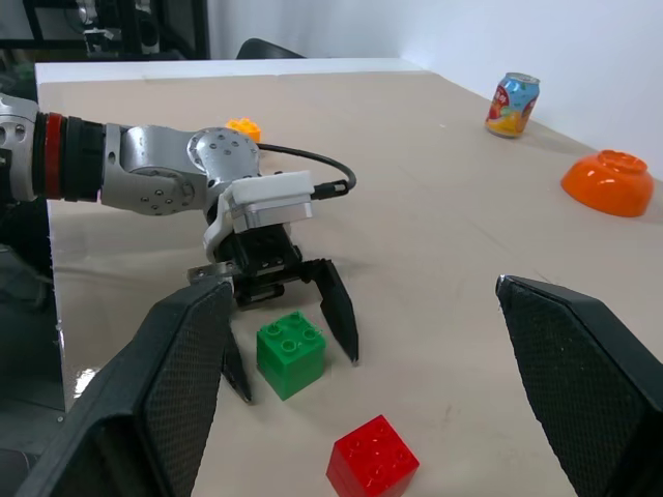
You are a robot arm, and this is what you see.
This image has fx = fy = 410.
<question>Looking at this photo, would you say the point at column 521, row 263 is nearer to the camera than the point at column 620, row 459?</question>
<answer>no</answer>
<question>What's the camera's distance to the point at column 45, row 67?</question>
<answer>Roughly 25.9 in.</answer>
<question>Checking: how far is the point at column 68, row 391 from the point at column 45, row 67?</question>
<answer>It comes to 25.4 in.</answer>
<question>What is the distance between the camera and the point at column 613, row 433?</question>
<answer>Estimated at 2.5 in.</answer>
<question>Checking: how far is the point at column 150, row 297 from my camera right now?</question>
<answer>The depth is 11.9 in.</answer>
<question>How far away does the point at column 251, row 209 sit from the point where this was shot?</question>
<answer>Roughly 8.5 in.</answer>
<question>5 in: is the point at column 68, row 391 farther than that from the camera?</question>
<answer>yes</answer>
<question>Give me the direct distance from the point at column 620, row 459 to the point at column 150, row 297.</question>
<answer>It comes to 11.7 in.</answer>
